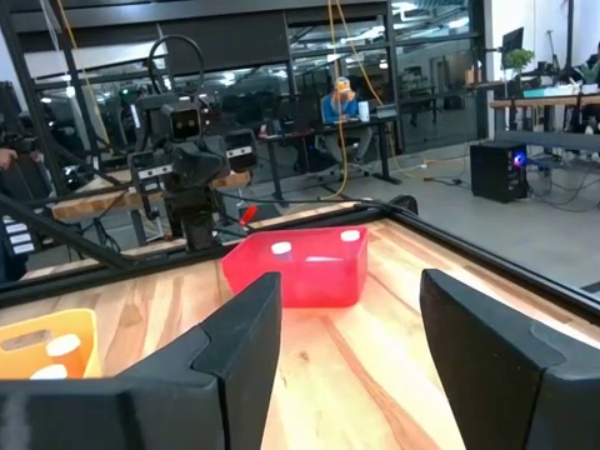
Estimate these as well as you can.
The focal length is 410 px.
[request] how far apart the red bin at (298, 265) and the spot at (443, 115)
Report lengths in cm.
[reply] 528.8 cm
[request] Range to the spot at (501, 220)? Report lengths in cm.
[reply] 298.8 cm
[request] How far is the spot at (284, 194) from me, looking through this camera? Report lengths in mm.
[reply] 4382 mm
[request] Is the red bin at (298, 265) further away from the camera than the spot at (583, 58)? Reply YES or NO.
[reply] NO
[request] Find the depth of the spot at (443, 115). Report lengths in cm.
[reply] 522.1 cm
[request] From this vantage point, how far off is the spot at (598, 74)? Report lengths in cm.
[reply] 277.0 cm
